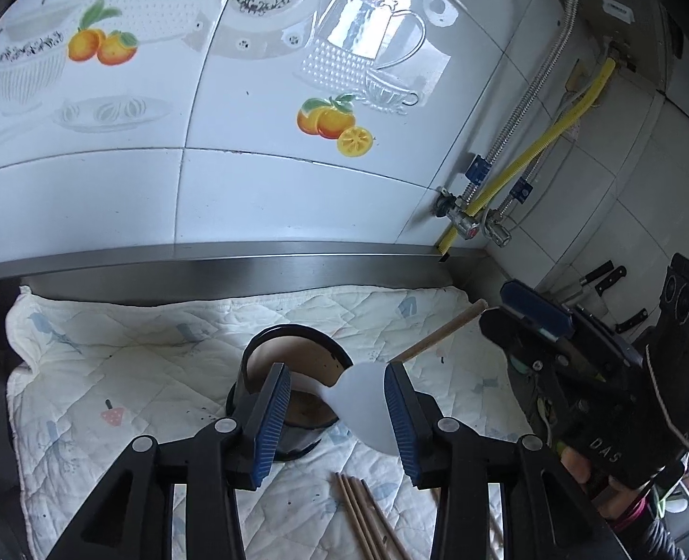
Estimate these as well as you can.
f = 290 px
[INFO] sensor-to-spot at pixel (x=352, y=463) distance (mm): 293
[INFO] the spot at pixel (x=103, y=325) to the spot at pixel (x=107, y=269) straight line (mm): 73
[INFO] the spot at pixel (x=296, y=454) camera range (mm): 268
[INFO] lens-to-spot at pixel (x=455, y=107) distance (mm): 317
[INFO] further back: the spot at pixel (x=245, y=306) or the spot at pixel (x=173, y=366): spot at pixel (x=245, y=306)
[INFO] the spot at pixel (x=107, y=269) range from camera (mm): 222
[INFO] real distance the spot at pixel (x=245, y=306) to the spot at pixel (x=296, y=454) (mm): 192
